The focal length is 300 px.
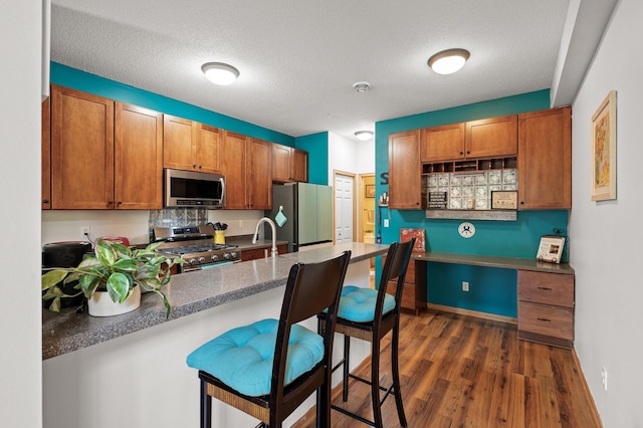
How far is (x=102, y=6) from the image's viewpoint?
2.01 meters

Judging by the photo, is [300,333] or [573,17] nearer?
[300,333]

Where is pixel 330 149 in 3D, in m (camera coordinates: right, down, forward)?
(0.14, -1.09, 5.11)

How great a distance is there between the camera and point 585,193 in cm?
241

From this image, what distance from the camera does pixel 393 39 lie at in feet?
7.88

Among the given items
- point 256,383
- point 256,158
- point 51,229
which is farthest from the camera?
point 256,158

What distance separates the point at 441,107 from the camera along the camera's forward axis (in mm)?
3883

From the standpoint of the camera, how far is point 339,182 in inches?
214

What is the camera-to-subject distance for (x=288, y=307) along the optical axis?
37.1 inches

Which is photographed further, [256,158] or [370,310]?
[256,158]

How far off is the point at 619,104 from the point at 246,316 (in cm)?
216

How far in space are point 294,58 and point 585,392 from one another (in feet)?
11.3

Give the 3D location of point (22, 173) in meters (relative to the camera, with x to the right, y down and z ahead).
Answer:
(-0.55, -0.07, 0.55)

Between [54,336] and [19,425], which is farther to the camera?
[54,336]

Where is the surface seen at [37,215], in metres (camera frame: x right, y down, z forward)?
(-0.54, 0.00, 0.58)

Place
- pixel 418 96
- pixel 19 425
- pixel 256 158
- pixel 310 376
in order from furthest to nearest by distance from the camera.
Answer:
pixel 256 158 > pixel 418 96 > pixel 310 376 > pixel 19 425

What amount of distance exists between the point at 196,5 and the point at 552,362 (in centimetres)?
392

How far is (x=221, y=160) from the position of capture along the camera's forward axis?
3.95 m

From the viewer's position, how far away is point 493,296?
3648mm

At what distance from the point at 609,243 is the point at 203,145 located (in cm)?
383

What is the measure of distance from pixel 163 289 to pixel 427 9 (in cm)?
231

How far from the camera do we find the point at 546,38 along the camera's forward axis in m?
2.36

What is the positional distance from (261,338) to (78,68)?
3.27 meters
